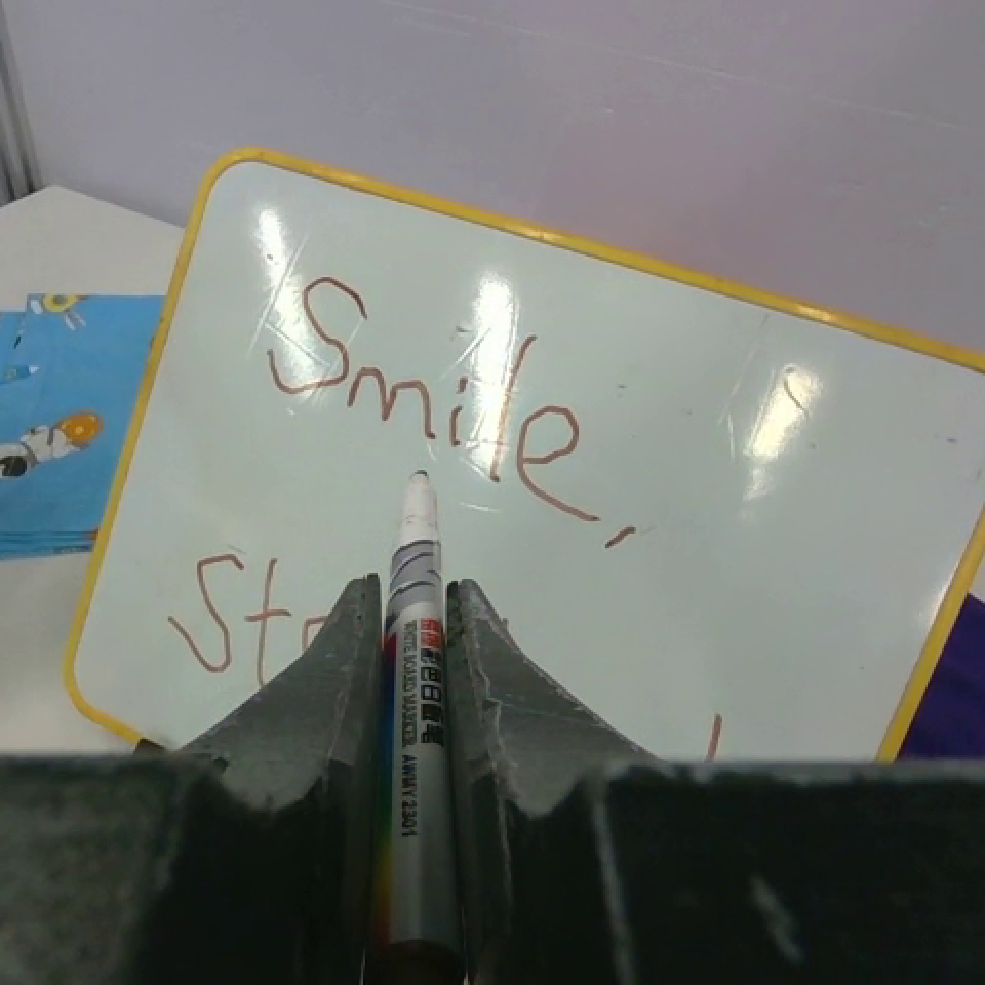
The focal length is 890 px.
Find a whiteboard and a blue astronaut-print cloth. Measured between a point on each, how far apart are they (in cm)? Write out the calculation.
Whiteboard: pixel (723, 460), depth ≈ 33.6 cm
Blue astronaut-print cloth: pixel (52, 405), depth ≈ 63.4 cm
Gap across the image ≈ 38.4 cm
Depth gap = 63.4 − 33.6 = 29.8 cm
Total distance = √(gap across the image² + depth gap²) = √(38.4² + 29.8²) = 48.6 cm
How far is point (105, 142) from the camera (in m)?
0.86
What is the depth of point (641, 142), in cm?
63.2
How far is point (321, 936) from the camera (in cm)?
6.6
